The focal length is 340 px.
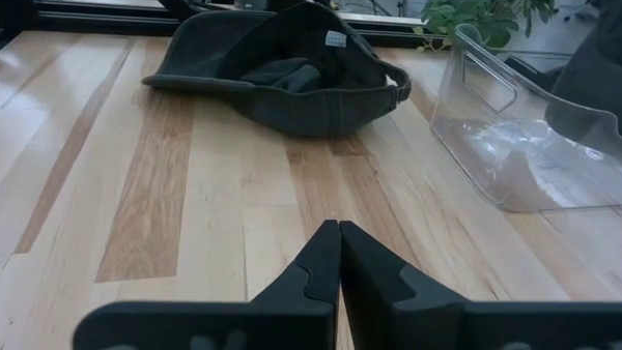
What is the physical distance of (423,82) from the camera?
0.48m

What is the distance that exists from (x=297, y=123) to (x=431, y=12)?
31.3cm

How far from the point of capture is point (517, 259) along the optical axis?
0.838 feet

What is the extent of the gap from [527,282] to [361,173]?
15.0 centimetres

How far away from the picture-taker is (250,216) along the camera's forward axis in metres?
0.25

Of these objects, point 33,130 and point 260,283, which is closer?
point 260,283

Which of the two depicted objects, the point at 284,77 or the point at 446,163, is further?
the point at 284,77

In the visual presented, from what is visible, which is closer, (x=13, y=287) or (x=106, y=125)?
(x=13, y=287)

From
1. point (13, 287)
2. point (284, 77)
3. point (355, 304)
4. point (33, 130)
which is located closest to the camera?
point (355, 304)

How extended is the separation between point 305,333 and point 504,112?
0.29 m

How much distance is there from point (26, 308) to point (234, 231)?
0.403ft

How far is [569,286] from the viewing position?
243mm

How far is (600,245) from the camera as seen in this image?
277mm

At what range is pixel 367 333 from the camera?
0.241 ft

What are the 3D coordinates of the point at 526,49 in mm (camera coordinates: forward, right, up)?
(503, 322, 189)

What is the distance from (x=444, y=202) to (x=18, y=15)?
1.857 feet

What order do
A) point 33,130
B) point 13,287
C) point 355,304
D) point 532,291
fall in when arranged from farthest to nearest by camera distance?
point 33,130 → point 532,291 → point 13,287 → point 355,304

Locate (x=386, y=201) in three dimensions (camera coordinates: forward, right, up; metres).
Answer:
(0.284, 0.063, -0.022)

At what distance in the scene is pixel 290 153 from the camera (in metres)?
0.32

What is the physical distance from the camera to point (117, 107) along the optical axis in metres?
0.34

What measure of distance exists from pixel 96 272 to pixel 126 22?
40.7cm

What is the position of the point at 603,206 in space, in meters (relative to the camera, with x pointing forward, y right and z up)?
(0.319, 0.277, -0.030)

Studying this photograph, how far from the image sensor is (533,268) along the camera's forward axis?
0.822 ft
